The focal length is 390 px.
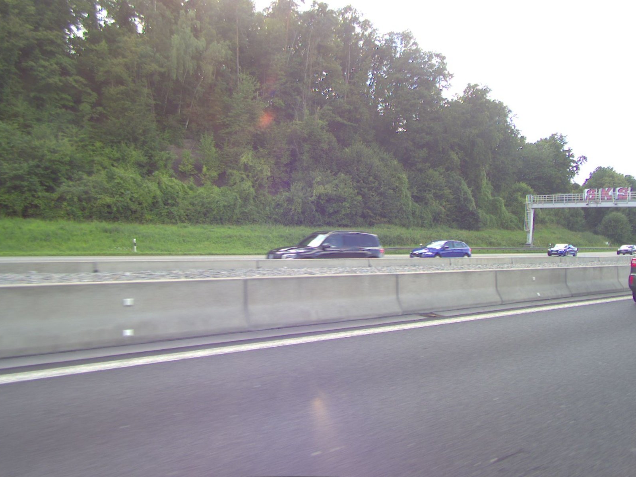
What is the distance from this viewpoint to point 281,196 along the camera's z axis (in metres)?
49.6

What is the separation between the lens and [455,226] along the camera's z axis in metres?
65.9

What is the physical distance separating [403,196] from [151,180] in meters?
39.8

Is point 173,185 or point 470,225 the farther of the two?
point 470,225

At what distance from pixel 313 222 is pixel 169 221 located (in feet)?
62.6

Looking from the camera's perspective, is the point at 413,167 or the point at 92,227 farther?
the point at 413,167

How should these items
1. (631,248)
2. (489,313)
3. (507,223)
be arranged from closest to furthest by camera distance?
1. (489,313)
2. (631,248)
3. (507,223)

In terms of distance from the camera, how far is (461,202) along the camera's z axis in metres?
72.2

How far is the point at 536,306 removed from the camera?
938cm

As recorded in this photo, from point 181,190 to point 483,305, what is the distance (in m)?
40.8

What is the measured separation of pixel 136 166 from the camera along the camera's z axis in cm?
4638

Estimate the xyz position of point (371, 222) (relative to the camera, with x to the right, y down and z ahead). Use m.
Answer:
(8.36, -2.45, 61.98)

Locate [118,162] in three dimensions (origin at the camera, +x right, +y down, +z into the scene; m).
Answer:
(-21.92, -7.99, 41.85)

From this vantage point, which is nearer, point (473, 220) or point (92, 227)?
point (92, 227)

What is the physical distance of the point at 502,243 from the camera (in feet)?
201

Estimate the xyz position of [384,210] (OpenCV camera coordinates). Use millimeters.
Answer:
(10132, -4014, 60190)

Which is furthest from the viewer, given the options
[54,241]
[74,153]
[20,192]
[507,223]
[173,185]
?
[507,223]

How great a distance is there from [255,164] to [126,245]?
24.1 m

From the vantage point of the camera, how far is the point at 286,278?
23.1 feet

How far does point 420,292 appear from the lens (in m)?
8.93

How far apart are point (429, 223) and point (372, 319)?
63334 mm

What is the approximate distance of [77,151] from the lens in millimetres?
37846

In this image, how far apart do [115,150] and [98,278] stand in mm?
41362
